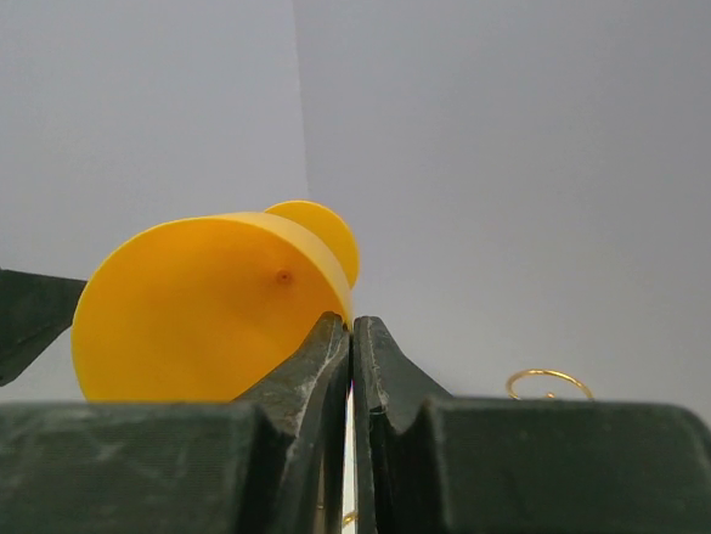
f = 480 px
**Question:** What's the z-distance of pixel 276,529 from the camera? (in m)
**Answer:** Approximately 0.045 m

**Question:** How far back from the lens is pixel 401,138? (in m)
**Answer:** Approximately 0.702 m

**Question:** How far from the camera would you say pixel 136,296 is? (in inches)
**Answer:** Approximately 5.5 in

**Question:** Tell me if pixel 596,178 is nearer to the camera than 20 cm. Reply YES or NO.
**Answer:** NO

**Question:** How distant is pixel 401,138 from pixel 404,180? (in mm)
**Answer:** Approximately 64 mm

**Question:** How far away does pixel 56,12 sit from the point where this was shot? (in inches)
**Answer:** Approximately 21.4 in

